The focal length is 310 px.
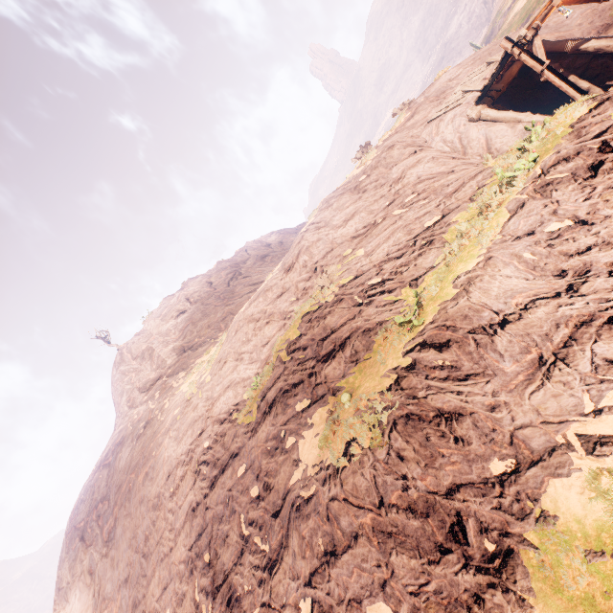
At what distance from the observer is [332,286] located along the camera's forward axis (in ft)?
34.7

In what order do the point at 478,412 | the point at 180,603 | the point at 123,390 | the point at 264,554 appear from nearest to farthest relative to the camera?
1. the point at 478,412
2. the point at 264,554
3. the point at 180,603
4. the point at 123,390

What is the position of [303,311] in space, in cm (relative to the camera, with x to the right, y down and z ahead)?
(-12, 19, 1129)

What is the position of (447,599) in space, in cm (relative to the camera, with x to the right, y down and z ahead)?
(179, 370, 388)

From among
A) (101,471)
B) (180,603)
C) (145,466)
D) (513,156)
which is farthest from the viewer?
(101,471)

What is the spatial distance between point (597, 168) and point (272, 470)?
935cm

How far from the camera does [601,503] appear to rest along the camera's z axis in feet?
10.8

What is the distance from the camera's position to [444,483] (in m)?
4.50

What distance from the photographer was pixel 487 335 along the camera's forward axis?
5203 mm

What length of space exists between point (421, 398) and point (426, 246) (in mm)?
5078

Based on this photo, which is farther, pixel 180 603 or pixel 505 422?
pixel 180 603

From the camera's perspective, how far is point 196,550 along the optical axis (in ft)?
31.8

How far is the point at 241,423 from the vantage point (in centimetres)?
1059

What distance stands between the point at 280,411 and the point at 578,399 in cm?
677

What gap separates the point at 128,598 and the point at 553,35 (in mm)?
31679

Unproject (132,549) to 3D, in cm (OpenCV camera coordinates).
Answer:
(-839, 1172, 1480)

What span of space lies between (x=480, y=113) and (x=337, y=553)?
1492cm

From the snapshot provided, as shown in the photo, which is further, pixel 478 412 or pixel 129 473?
pixel 129 473

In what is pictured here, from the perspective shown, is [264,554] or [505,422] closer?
[505,422]

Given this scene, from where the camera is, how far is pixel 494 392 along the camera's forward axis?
4.83 meters

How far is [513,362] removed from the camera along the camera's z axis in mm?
4879

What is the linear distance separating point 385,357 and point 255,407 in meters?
5.47

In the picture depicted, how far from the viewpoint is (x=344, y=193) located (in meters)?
15.0
